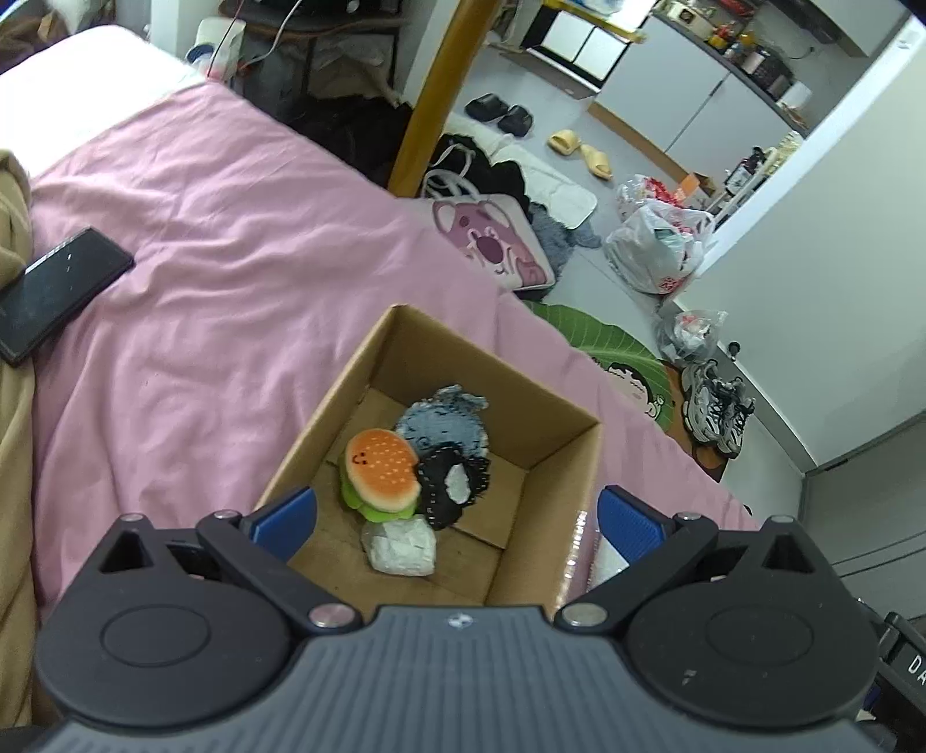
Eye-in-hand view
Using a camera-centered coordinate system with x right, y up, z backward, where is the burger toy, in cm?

(-4.2, -5.6, -23.0)

